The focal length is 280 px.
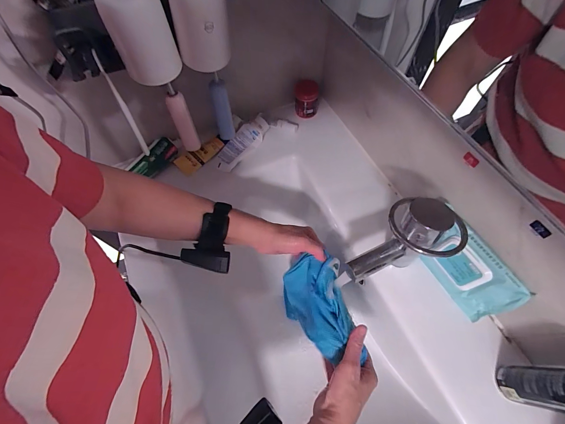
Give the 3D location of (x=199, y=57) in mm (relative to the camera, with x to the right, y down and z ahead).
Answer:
(-106, -199, 355)

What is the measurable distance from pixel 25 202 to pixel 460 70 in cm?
55.9

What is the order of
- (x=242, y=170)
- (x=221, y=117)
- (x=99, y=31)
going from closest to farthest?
(x=99, y=31) → (x=221, y=117) → (x=242, y=170)

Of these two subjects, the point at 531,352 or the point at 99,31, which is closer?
the point at 99,31

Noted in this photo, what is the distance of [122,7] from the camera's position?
0.27m

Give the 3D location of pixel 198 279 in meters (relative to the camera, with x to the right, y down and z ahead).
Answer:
(-0.170, 0.136, 0.557)

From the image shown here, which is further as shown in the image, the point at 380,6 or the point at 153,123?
the point at 153,123

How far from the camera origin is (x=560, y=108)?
1.221 feet

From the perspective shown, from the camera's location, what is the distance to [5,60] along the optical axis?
36.9 cm

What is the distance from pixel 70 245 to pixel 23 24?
0.33 meters

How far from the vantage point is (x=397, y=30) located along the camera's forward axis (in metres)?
0.64

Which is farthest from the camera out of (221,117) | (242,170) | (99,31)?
(242,170)

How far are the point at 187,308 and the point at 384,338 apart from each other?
1.191 ft

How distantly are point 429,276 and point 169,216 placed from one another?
0.41 meters

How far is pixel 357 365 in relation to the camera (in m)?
0.33

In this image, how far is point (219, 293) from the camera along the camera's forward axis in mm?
572

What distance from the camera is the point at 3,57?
14.39 inches

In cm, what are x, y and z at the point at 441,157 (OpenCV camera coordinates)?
(22.7, -7.8, 39.4)

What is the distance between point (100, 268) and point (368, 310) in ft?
1.42

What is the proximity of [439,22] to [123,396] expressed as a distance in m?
0.87

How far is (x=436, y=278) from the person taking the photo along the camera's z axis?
0.44m

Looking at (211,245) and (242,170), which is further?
(242,170)

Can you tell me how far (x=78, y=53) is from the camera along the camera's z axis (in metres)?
0.34
